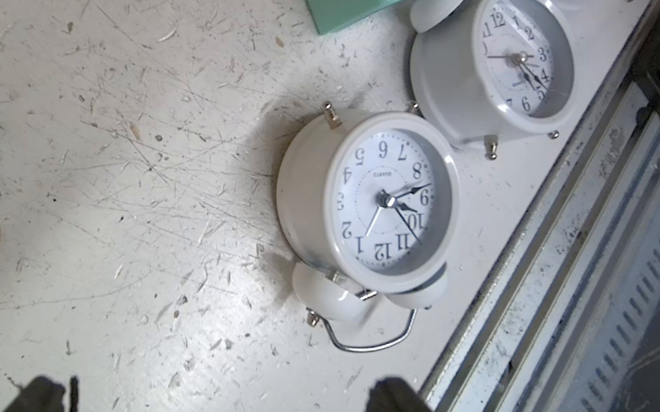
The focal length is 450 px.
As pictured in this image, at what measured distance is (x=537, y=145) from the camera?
0.343 m

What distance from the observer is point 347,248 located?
215mm

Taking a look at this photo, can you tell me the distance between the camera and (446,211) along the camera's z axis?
24.6cm

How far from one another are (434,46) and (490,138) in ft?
0.187

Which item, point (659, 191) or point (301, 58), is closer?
point (301, 58)

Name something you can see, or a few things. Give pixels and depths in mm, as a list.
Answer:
- desk [66, 93]: 185 mm

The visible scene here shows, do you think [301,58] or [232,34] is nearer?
[232,34]

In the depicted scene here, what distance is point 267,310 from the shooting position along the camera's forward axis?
0.244m

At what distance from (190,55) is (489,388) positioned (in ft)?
0.847

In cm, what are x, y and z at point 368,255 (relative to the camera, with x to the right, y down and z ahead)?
(1.6, 2.1, 23.4)

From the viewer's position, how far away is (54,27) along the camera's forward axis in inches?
7.09

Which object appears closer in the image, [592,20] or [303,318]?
[303,318]

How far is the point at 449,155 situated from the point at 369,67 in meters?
0.072

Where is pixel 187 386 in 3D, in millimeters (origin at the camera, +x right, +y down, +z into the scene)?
(-71, 83, 223)

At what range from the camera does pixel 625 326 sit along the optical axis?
1.247 ft

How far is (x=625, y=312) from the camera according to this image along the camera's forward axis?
0.379m

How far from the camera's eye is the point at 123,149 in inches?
7.88

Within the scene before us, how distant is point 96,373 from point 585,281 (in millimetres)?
317
